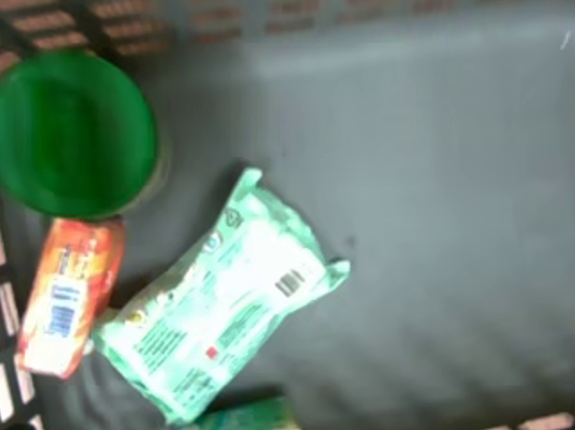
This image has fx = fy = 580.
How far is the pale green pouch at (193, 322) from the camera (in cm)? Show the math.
True size: about 12.0 cm
Edge pixels: (132, 382), (301, 218)
Apparent size = sqrt((301 - 132)^2 + (382 - 218)^2) = 235 px
Depth = focal length * true size / apparent size = 580 * 12.0 / 235 = 29.6 cm
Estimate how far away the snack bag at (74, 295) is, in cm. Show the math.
True size: about 3.3 cm
Edge pixels: (35, 284), (105, 305)
Apparent size = sqrt((105 - 35)^2 + (305 - 284)^2) = 73 px
Depth = focal length * true size / apparent size = 580 * 3.3 / 73 = 26.2 cm
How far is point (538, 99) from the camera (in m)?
0.32
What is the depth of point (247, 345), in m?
0.30
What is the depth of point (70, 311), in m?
0.27
